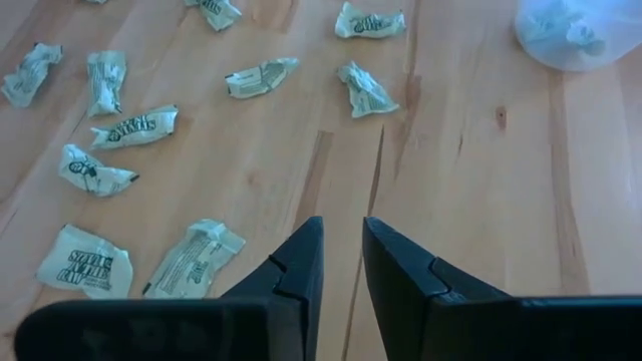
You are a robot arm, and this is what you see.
* **the spot at <537, 24> depth (from camera):** 243 mm
* **estimated depth of the spot at <37, 186>:** 209 mm
* **the spot at <439, 101> z-depth:** 242 mm
* **the spot at <513, 243> camera depth:** 203 mm
* **estimated 3D distance, the spot at <145, 280> to the spot at <439, 101>:** 229 mm
